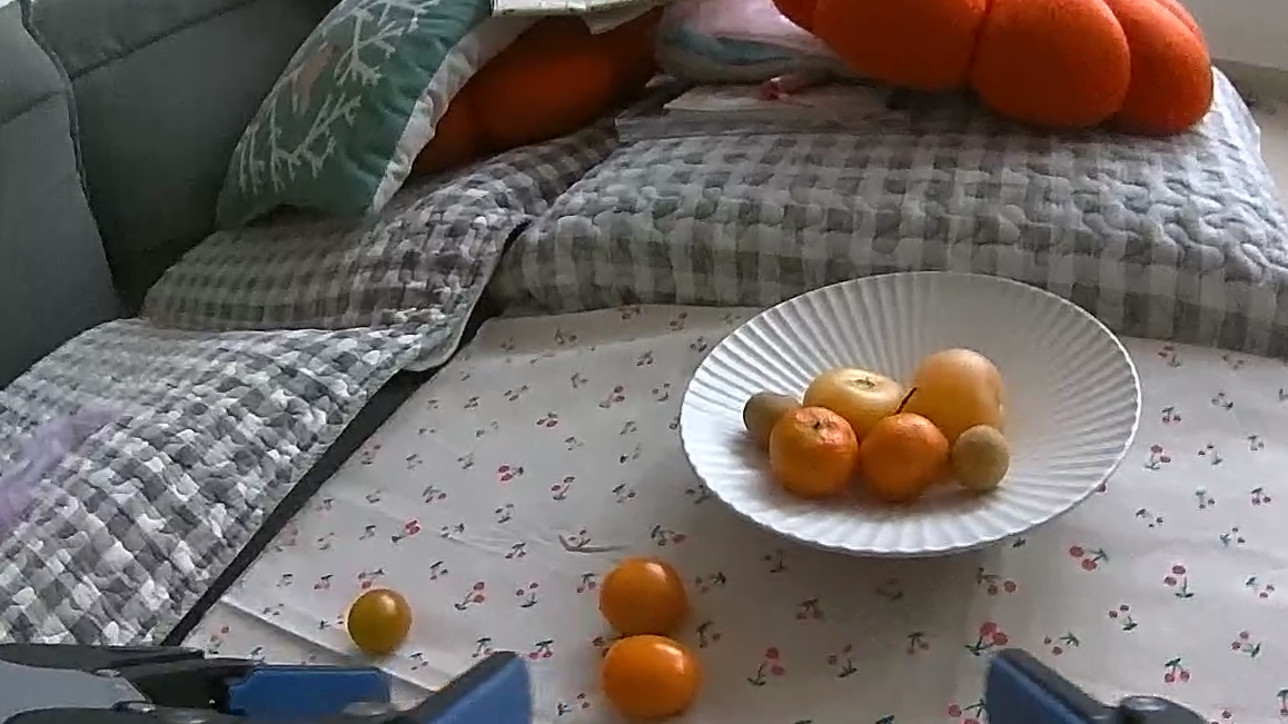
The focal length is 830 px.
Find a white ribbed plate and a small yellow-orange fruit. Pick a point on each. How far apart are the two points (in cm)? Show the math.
White ribbed plate: pixel (1077, 372), depth ≈ 37.5 cm
Small yellow-orange fruit: pixel (378, 618), depth ≈ 35.0 cm
Difference in the image plane ≈ 34.8 cm
Depth difference = 37.5 − 35.0 = 2.5 cm
Straight-line distance = √(difference in the image plane² + depth difference²) = √(34.8² + 2.5²) = 34.9 cm
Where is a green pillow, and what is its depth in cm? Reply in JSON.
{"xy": [354, 82], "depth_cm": 57.8}
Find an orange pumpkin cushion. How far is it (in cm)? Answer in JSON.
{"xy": [999, 16], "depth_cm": 48.3}
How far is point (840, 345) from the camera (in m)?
0.439
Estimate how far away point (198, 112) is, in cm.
75.0
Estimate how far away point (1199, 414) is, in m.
0.388
